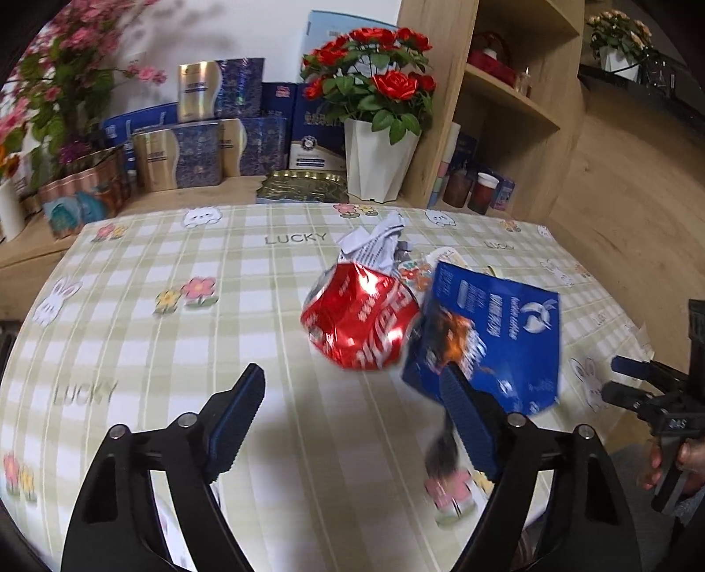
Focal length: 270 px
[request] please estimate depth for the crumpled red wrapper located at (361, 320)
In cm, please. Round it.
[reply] approximately 24 centimetres
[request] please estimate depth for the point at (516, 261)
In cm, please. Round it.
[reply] approximately 47 centimetres
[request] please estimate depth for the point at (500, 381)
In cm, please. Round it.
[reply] approximately 21 centimetres
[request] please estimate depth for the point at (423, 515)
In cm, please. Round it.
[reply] approximately 14 centimetres
